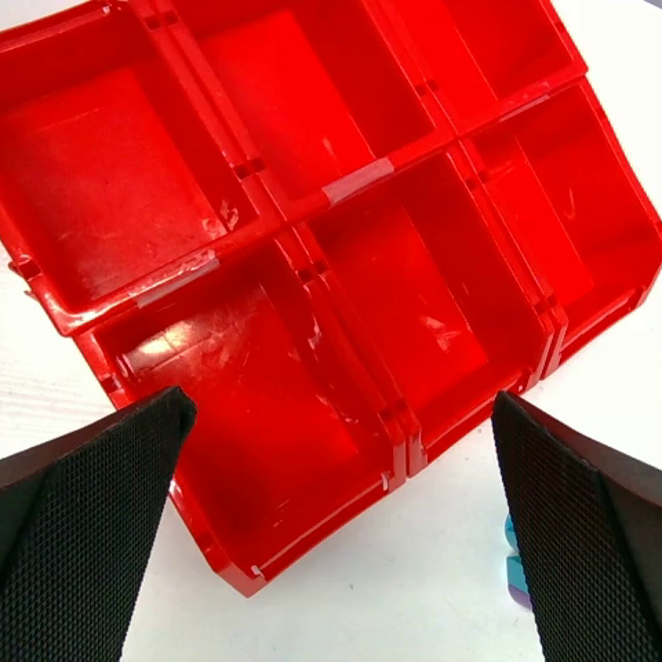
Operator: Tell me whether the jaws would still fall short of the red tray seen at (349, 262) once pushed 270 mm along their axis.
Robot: No.
